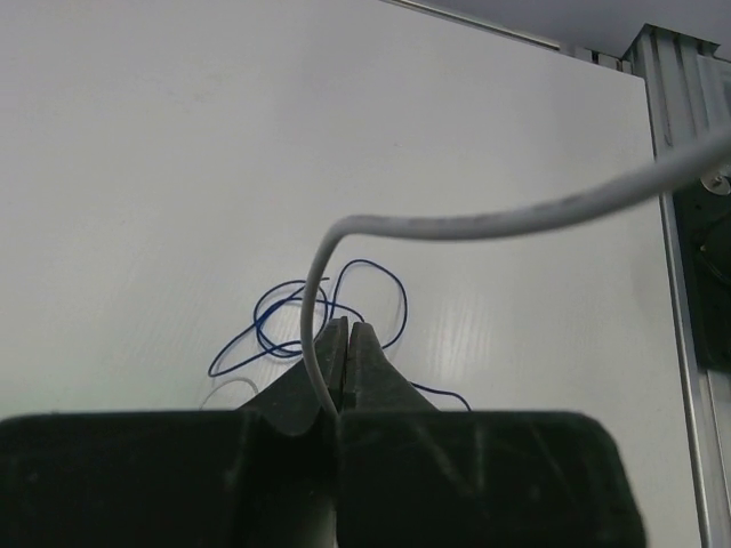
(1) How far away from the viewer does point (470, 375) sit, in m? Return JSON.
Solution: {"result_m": 0.297}
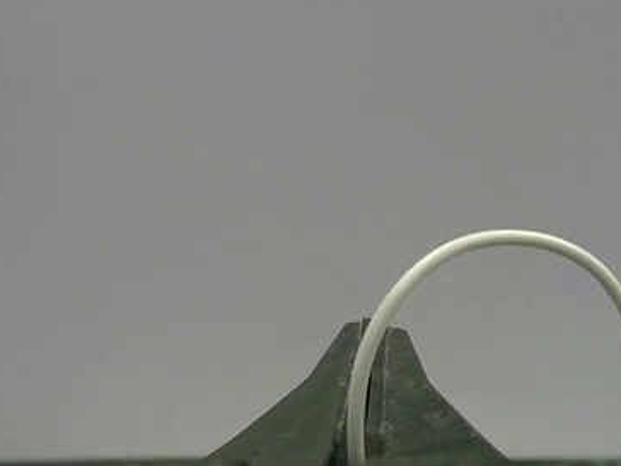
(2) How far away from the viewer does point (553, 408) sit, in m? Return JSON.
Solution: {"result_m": 0.745}
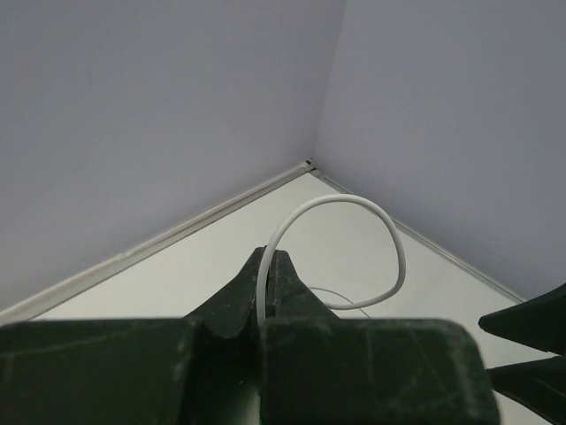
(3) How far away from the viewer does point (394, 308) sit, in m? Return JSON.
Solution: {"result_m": 0.622}
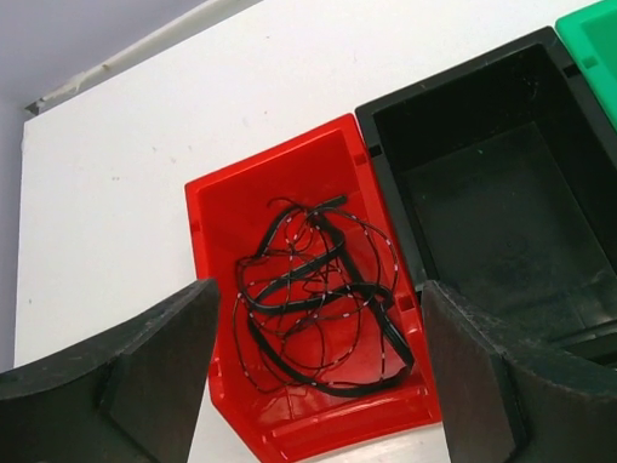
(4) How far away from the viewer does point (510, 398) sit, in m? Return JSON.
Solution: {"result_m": 0.072}
